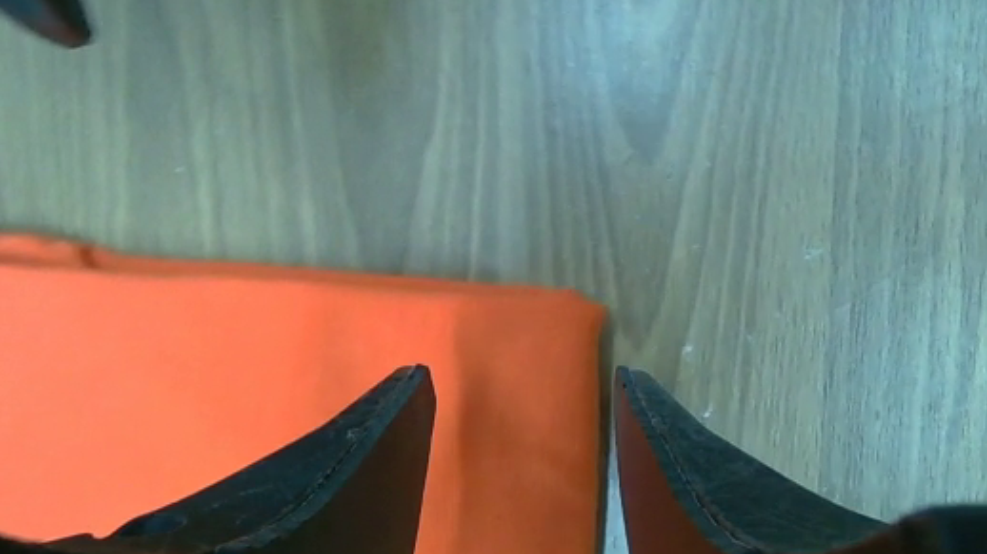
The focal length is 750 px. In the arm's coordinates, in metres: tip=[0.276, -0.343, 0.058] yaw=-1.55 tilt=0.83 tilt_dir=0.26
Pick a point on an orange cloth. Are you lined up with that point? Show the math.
Orange cloth: at (111, 383)
Spot straight below the gripper: (548, 362)
Error right in the picture ≈ -0.115 m
Error up in the picture ≈ -0.009 m
Picture right, in the arm's axes = (cos(yaw), sin(yaw)) = (cos(-1.55), sin(-1.55)) = (0.021, -1.000)
Picture up, in the arm's axes = (-sin(yaw), cos(yaw)) = (1.000, 0.021)
Move = error right · picture right + error up · picture up = -0.115 · (0.021, -1.000) + (-0.009) · (1.000, 0.021) = (-0.011, 0.115) m
New position = tip + move = (0.276, -0.343) + (-0.011, 0.115) = (0.265, -0.228) m
Distance to move = √((-0.011)² + 0.115²) = 0.116 m
Lined up (within 0.02 m)? 0.116 ≥ 0.02, so no
